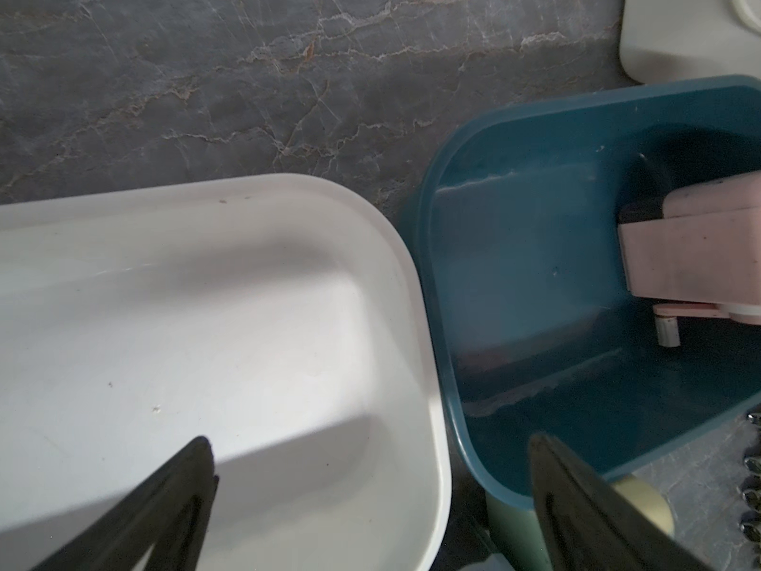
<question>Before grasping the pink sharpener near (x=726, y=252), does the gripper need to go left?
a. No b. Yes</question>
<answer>a</answer>
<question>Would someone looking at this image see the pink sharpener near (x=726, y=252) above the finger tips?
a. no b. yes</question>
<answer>b</answer>
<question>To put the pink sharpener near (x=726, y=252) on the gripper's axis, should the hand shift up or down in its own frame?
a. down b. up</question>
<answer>b</answer>
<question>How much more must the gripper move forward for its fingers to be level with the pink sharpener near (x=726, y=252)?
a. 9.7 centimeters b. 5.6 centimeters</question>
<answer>a</answer>
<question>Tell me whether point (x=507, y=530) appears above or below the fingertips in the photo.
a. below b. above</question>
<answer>a</answer>
